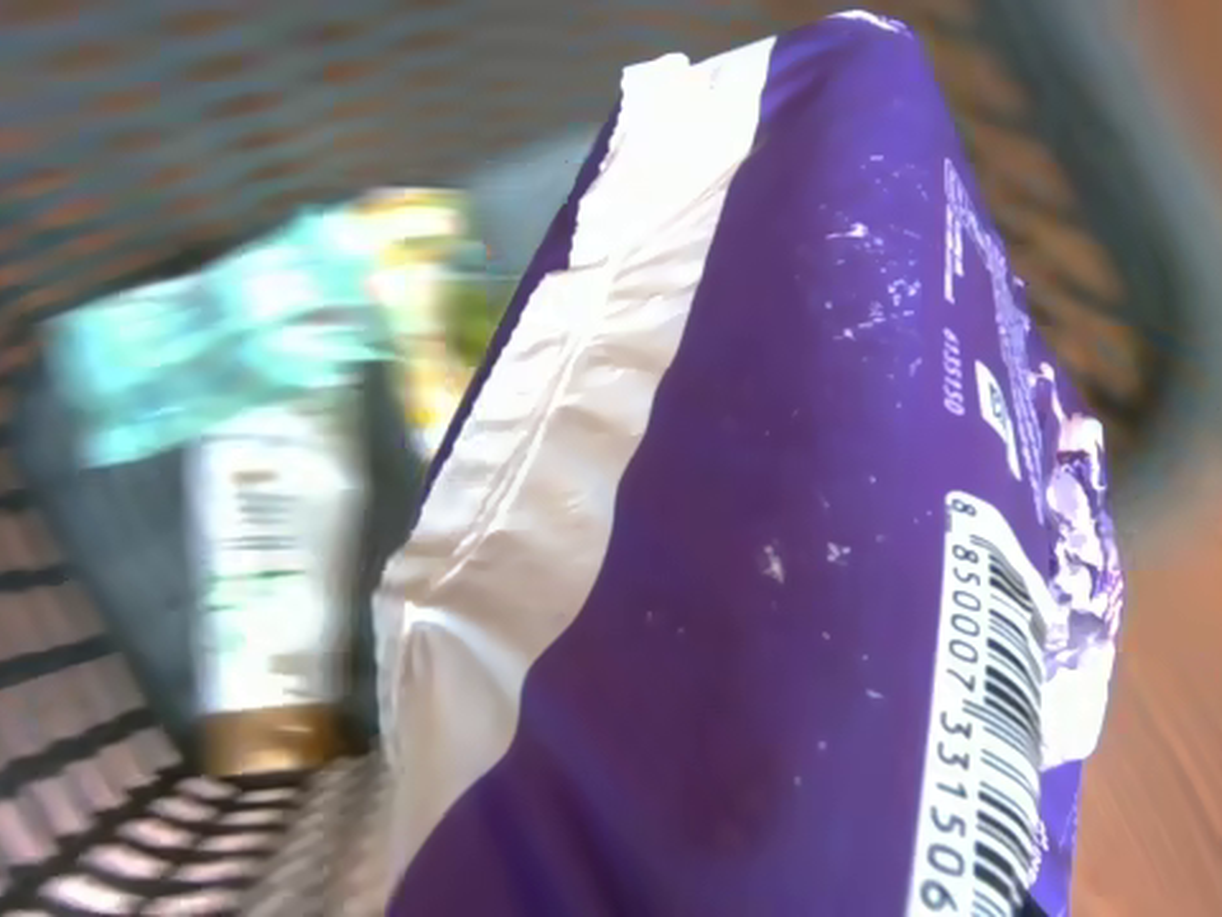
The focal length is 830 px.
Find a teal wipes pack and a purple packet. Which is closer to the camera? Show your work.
Teal wipes pack: at (197, 347), depth ≈ 36.9 cm
Purple packet: at (818, 510), depth ≈ 8.6 cm
Comparison: 8.6 < 36.9
Closer to the camera: purple packet
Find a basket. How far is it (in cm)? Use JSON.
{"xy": [138, 126], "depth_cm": 32.3}
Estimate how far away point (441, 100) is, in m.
0.40
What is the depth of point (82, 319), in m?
0.36
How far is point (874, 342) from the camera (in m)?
0.10
